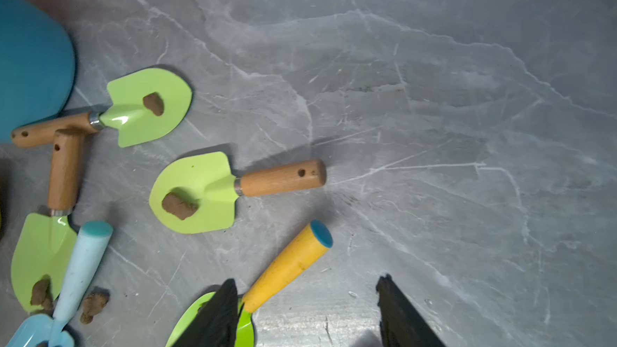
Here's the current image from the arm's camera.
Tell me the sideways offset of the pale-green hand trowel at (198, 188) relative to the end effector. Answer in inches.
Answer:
4.6 in to the left.
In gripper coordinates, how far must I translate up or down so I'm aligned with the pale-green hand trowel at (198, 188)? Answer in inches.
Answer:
Go 1.9 in down.
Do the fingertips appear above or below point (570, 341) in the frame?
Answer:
The fingertips appear above point (570, 341) in the frame.
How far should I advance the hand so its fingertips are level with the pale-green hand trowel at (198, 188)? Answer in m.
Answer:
Looks like 0.142 m.
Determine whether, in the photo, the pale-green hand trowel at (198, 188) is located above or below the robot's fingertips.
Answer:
The pale-green hand trowel at (198, 188) appears above the robot's fingertips in the photo.
